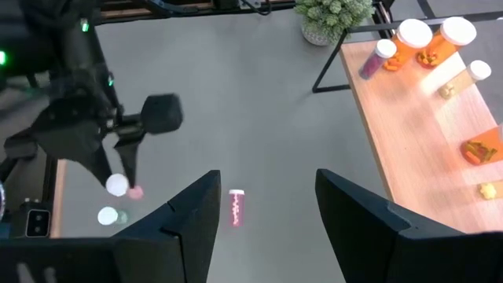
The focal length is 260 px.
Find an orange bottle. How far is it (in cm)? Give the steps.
Position in the image: (482, 148)
Endpoints: (480, 135), (492, 162)
Size in the image = sqrt((492 - 480)**2 + (162 - 135)**2) = 30 px
Actual size ~ 3.9 cm
Distance = focal length * actual size / size in the image = 260 * 3.9 / 30 = 33.8 cm
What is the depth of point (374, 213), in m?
0.068
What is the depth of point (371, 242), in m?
0.069
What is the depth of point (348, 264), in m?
0.082
